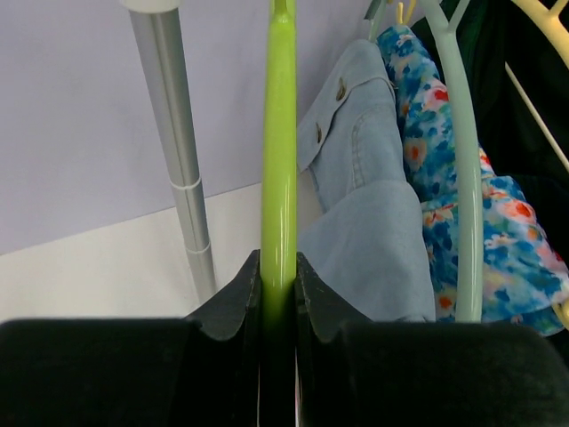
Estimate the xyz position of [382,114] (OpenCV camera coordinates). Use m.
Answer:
(0.088, -0.093, 0.315)

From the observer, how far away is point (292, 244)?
115 mm

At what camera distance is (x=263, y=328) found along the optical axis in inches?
4.16

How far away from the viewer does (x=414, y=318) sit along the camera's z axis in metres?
0.22

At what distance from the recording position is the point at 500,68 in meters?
0.35

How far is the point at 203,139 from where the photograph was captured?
1.715 feet

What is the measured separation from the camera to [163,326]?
34mm

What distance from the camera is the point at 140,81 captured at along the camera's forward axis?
410mm

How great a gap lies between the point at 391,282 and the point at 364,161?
113mm

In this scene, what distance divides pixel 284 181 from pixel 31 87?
394mm

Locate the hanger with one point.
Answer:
(280, 143)

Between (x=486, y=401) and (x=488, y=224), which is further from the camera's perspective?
(x=488, y=224)

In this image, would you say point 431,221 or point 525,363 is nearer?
point 525,363

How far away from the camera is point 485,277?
0.844 feet

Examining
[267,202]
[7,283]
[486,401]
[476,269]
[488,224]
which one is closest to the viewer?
[486,401]

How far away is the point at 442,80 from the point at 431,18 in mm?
154

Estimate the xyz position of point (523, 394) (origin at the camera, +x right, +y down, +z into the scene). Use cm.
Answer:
(2.1, 1.6, 3.0)

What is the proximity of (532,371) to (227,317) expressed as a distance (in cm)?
6.0
